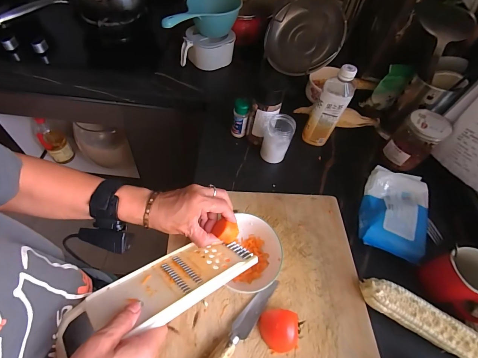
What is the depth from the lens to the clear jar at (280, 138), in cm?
61.0
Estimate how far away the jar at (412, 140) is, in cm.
61.1
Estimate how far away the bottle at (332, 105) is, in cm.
60.7
